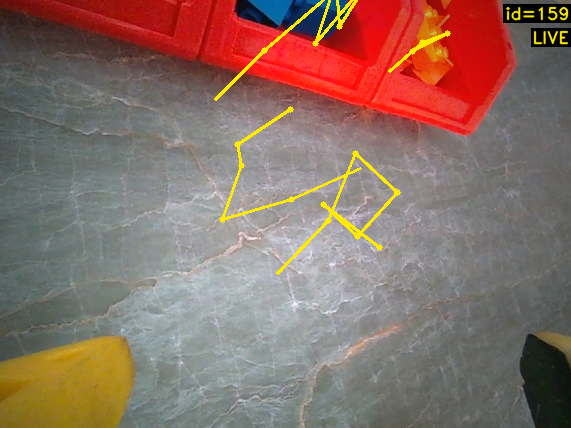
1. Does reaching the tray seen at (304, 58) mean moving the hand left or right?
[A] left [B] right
[A] left
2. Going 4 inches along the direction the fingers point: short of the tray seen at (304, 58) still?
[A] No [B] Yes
[B] Yes
